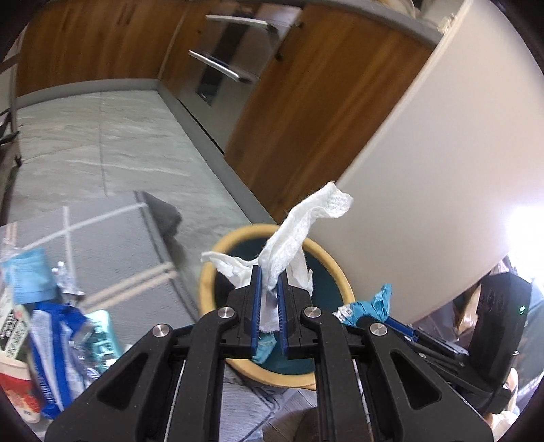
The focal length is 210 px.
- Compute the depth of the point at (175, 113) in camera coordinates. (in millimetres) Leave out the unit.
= 989
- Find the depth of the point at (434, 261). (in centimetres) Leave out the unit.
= 26.5
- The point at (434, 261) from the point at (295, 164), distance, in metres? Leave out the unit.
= 0.410
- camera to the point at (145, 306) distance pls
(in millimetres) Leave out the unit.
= 209
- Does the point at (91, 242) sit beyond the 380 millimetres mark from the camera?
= no
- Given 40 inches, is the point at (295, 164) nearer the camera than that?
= yes
